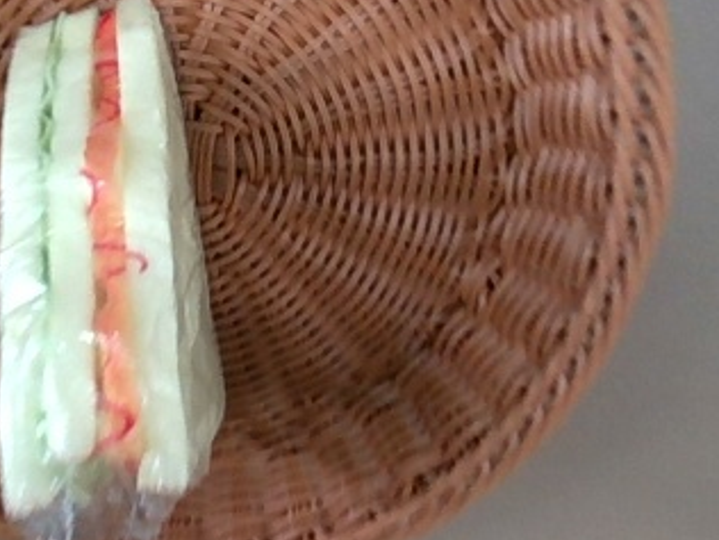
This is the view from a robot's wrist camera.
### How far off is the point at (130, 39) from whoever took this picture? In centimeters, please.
25.4

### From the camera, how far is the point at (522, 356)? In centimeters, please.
29.9

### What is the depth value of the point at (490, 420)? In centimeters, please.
30.0

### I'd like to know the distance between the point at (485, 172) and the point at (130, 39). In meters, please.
0.126

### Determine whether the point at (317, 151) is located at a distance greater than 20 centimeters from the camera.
Yes

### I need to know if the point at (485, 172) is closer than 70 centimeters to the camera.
Yes

